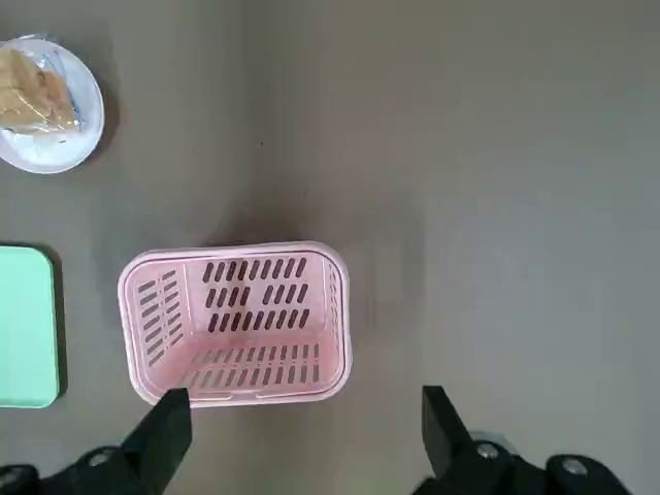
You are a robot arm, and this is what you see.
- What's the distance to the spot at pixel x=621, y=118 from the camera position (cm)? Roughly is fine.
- 59 cm
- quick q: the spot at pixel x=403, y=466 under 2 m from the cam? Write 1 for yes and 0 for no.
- 1
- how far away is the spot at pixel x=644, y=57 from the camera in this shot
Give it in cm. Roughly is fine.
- 58 cm
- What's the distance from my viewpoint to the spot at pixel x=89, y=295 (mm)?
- 630 mm
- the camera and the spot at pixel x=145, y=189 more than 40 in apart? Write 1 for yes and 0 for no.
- 0
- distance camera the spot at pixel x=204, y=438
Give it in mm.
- 668 mm
